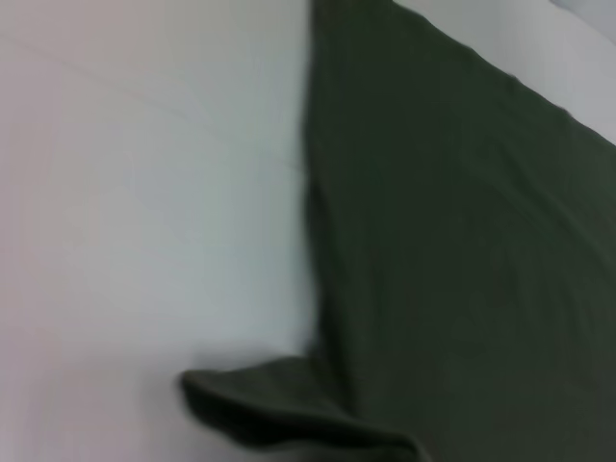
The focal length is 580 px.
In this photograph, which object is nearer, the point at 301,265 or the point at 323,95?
the point at 301,265

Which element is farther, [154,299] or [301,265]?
[301,265]

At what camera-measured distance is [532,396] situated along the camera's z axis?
40.0 cm

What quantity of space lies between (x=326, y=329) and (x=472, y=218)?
0.196m

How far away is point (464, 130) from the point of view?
53.1cm

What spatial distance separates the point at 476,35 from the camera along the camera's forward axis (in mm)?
658

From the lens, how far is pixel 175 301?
11.22 inches

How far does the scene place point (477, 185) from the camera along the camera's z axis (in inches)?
19.55

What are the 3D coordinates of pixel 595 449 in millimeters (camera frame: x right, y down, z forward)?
(204, 149, 410)

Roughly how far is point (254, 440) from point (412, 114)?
0.319m

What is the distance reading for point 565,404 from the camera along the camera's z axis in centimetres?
41.5

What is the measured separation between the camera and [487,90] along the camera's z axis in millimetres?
598

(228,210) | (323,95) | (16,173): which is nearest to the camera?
(16,173)

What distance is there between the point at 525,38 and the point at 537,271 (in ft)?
1.250

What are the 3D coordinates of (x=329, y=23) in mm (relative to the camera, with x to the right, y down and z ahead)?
(24, -176, 493)

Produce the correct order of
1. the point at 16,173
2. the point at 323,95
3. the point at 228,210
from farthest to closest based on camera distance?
the point at 323,95 → the point at 228,210 → the point at 16,173

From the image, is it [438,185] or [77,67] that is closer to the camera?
[77,67]

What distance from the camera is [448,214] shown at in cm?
45.1

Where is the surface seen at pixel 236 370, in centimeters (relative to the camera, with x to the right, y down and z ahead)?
(-3.1, 6.6, 28.3)

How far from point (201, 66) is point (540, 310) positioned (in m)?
0.309

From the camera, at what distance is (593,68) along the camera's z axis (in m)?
0.818

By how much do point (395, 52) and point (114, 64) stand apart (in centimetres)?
27.9

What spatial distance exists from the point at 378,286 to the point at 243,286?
0.097 metres
